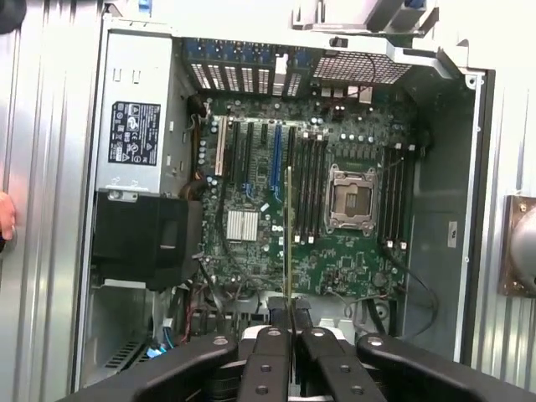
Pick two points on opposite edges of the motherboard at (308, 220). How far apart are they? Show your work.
Actual span: about 28.9 cm
Edge pixels: (305, 100), (310, 293)
Apparent span = sqrt((310 - 305)^2 + (293 - 100)^2) = 193 px
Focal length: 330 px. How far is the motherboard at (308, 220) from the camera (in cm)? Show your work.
Depth = focal length * actual span / apparent span = 330 * 28.9 / 193 = 49.4 cm
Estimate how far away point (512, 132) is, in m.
0.520
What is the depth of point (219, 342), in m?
0.101
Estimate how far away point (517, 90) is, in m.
0.522
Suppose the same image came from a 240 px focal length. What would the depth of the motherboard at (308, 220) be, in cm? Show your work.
Depth = focal length * actual span / apparent span = 240 * 28.9 / 193 = 35.9 cm
